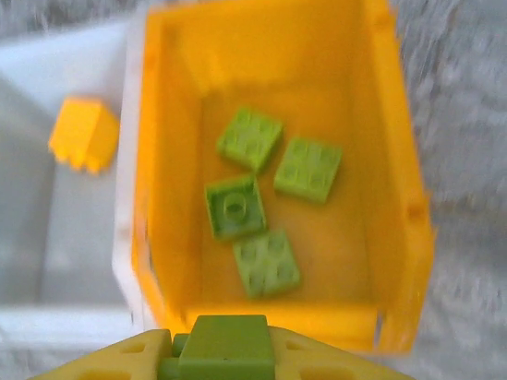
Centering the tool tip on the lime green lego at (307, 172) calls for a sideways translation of 5.4 cm to the right.
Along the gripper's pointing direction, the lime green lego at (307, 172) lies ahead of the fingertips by 12.8 cm.
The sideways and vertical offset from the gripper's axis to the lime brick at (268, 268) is 3.0 cm to the right and 4.2 cm down.
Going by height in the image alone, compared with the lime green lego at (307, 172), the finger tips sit lower.
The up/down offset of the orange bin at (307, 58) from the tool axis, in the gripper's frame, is 6.3 cm up.
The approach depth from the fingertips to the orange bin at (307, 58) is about 16.5 cm.
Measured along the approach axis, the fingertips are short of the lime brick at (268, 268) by 9.8 cm.
